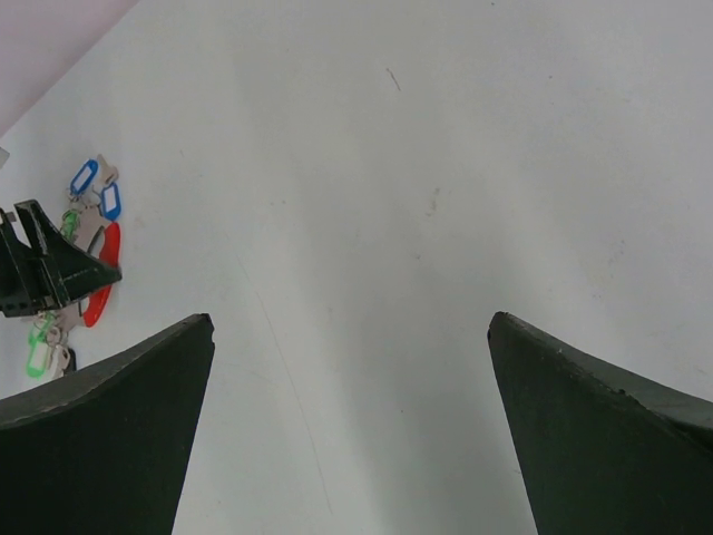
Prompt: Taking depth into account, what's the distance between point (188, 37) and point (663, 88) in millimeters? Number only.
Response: 455

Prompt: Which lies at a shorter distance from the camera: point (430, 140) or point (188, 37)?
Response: point (430, 140)

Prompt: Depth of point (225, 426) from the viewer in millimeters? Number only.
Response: 415

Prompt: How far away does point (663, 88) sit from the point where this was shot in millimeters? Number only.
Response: 298

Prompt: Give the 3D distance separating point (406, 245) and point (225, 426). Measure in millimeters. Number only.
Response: 223

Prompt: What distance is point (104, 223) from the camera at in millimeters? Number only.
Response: 535

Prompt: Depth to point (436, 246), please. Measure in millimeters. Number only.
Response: 351

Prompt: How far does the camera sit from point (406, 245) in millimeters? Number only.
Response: 361

